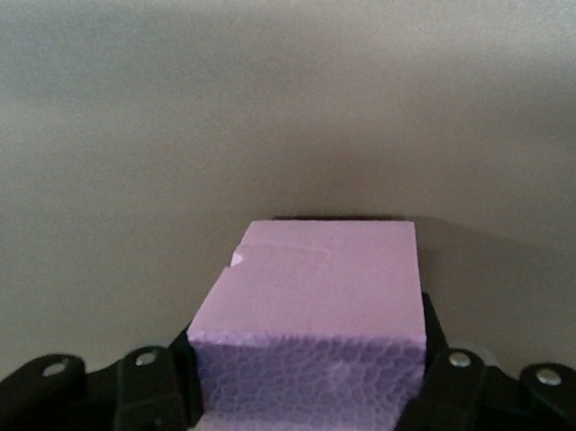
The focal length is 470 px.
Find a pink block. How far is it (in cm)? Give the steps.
Pixel: (308, 329)
Edges: (190, 328), (424, 328)
Span in pixels = 424 - 190 = 234 px
Actual span: about 5.7 cm
Distance from the camera = focal length * actual span / span in pixels = 470 * 5.7 / 234 = 11.4 cm
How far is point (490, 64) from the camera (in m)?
0.16
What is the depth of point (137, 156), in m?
0.17
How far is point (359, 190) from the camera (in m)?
0.17
